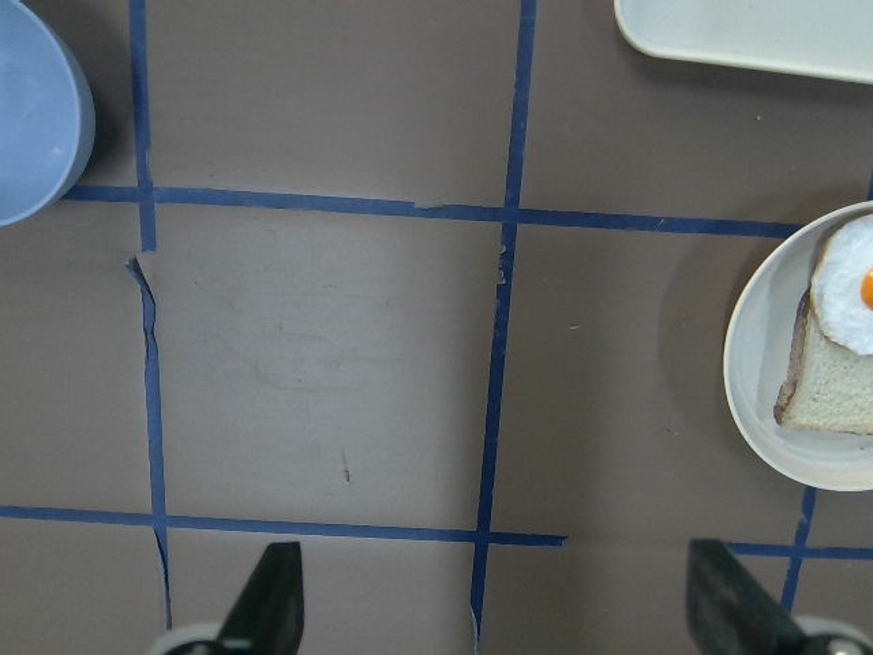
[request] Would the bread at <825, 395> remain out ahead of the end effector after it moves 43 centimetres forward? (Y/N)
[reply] N
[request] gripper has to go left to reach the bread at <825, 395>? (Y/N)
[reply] N
